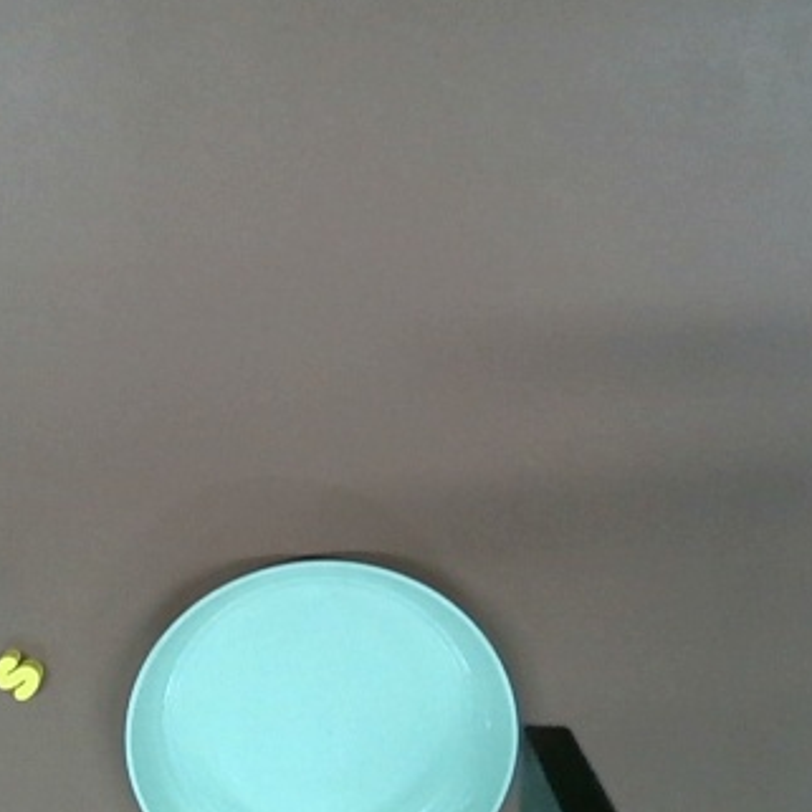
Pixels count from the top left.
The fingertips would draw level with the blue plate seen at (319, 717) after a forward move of 33.1 cm.
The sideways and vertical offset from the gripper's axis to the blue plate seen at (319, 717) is 2.1 cm to the right and 15.0 cm down.
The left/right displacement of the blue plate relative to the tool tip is 2.1 cm to the right.
